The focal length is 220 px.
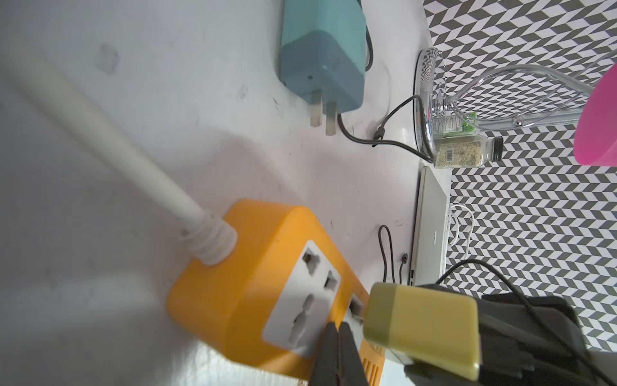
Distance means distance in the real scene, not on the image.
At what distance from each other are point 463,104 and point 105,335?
2.953 feet

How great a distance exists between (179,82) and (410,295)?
0.123 m

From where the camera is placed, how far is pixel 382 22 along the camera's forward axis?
220 millimetres

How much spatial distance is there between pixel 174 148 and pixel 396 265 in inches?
11.58

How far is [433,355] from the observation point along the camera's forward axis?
8.6 centimetres

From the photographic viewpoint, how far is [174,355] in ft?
0.250

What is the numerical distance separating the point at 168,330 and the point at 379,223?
20.6 cm

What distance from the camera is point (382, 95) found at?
0.231 metres

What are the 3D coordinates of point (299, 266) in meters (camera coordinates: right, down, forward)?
(-0.009, 0.023, 0.082)

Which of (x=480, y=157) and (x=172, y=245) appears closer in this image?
(x=172, y=245)

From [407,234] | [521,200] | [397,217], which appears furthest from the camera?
[521,200]

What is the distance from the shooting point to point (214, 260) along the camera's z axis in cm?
7.2

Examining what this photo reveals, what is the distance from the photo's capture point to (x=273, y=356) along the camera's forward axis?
7.2 centimetres

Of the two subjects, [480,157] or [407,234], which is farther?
[480,157]

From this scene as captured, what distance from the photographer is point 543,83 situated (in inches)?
22.51

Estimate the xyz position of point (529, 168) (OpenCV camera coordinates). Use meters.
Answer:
(0.708, -0.114, 0.741)

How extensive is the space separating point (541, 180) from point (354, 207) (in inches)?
35.06

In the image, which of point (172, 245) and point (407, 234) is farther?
point (407, 234)

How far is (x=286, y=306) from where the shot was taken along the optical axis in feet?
0.251

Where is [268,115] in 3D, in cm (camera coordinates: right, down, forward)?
(-2.6, -4.0, 10.6)

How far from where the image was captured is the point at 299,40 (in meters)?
0.100

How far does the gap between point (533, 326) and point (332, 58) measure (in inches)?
6.46

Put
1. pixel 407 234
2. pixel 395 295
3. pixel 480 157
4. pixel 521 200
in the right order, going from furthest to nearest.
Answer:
pixel 521 200 > pixel 480 157 > pixel 407 234 > pixel 395 295
